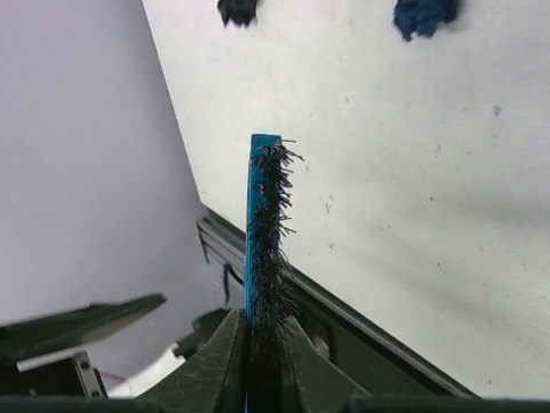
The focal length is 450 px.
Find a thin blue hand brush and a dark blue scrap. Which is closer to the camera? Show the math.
Thin blue hand brush: at (268, 298), depth ≈ 11.2 cm
Dark blue scrap: at (419, 11), depth ≈ 22.4 cm
Depths: 11.2 < 22.4
Closer: thin blue hand brush
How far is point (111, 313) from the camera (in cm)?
23.2
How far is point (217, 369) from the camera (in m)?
0.092
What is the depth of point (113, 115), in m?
0.677
